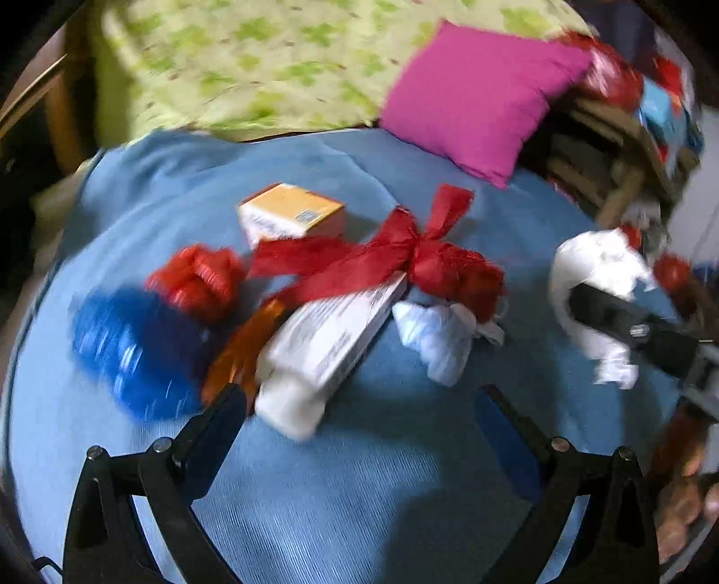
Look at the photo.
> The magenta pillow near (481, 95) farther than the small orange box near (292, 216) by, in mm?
approx. 136 millimetres
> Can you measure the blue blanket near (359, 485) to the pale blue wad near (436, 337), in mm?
approx. 91 millimetres
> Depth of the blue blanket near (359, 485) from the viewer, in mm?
approx. 123 millimetres
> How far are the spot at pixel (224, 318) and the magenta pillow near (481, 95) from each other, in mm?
approx. 490 millimetres
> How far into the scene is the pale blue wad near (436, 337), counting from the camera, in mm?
approx. 148 millimetres
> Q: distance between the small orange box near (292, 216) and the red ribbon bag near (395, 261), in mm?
approx. 82 millimetres
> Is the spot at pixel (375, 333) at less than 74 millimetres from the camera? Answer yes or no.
no
